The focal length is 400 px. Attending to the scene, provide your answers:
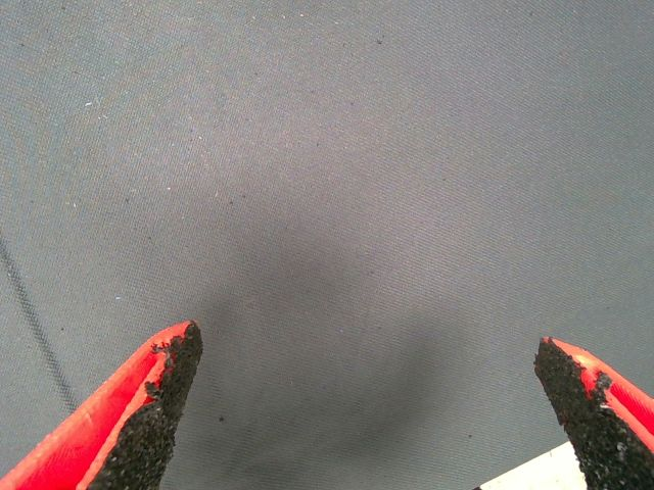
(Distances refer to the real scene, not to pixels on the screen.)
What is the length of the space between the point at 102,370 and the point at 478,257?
0.15 meters

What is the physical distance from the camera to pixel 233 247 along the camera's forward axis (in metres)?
0.14

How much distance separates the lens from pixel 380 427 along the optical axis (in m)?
0.17

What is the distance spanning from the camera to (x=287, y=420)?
15.5 cm

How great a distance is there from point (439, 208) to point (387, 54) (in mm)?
64

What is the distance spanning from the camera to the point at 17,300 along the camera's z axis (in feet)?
0.42

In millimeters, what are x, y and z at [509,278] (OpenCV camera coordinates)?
(78, 13, 176)

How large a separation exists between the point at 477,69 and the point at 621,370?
0.16 meters

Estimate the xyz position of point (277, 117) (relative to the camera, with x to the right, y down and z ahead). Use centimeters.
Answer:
(-2.1, -4.8, 14.4)

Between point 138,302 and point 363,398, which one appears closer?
point 138,302

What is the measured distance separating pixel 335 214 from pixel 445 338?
2.83 inches

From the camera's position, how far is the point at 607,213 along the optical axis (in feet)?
0.61

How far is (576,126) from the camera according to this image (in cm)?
17.8

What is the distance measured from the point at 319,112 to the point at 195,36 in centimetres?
4.9

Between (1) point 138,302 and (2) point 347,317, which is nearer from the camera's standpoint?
(1) point 138,302

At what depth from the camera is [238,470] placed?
0.15 meters

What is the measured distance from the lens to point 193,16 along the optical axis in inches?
5.27

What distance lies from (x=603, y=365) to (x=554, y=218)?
0.11 metres

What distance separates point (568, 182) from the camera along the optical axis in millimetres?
179

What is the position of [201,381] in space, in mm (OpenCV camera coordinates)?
(-49, 49, 145)

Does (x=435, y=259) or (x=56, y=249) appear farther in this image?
(x=435, y=259)
